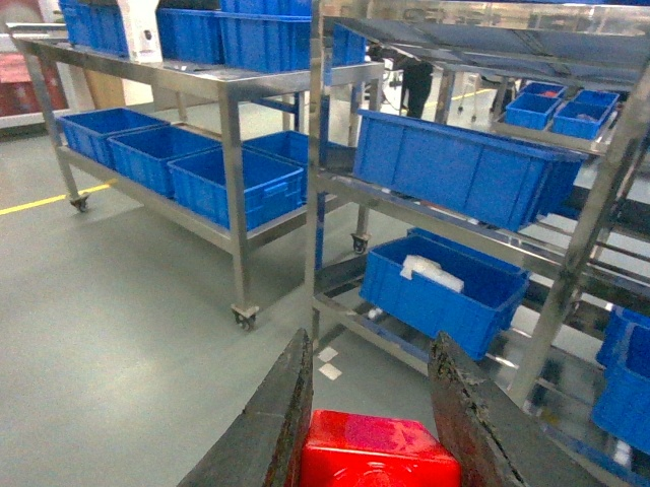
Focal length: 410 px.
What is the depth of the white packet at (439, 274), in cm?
114.3
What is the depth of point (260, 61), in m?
1.374
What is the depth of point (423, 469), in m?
0.078
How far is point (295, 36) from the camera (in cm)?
128.7
